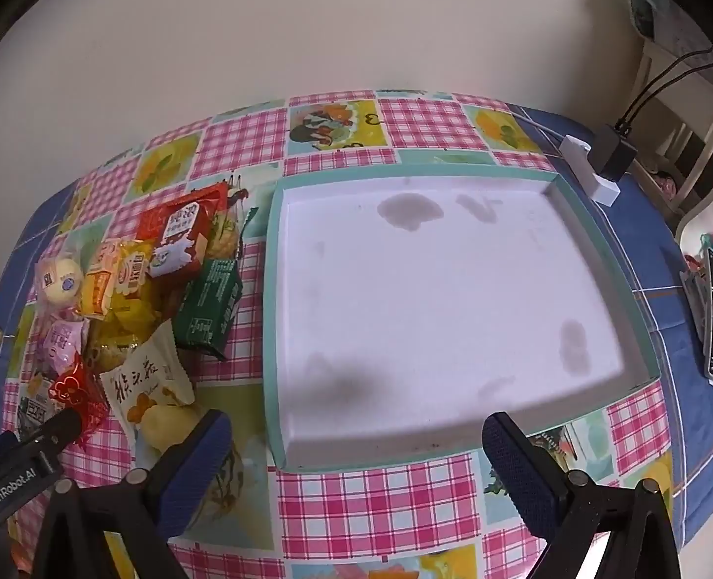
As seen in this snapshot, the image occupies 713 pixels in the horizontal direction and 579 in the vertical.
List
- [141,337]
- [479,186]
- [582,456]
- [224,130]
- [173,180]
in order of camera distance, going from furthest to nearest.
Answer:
[224,130]
[173,180]
[479,186]
[141,337]
[582,456]

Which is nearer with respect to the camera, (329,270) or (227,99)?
(329,270)

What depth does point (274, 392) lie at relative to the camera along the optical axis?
161 millimetres

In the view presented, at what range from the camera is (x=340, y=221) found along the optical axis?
25.7cm

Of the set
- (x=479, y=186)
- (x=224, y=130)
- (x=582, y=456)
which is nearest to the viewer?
(x=582, y=456)

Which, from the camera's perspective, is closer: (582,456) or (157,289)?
(582,456)

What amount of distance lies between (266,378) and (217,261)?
0.339ft

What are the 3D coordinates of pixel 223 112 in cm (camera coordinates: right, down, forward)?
(-20.9, -29.2, 39.3)

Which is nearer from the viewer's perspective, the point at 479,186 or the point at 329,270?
the point at 329,270

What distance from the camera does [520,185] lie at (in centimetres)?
27.5

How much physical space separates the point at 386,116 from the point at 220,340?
1.110ft

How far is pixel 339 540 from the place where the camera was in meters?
0.13

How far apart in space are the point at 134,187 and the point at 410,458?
1.514 ft

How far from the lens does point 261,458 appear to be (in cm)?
16.3

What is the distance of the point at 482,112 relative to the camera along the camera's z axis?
37.3 cm

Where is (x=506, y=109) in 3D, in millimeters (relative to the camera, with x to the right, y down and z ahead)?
(242, -302, 387)

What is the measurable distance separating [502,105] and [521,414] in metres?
0.47

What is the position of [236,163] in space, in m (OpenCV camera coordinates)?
(-0.143, -0.155, 0.323)

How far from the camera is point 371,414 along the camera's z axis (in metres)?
0.17

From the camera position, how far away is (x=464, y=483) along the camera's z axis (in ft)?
0.49

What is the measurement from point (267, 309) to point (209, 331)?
4.4 cm

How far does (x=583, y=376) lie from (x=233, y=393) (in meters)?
0.26

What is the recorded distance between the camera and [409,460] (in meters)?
0.14
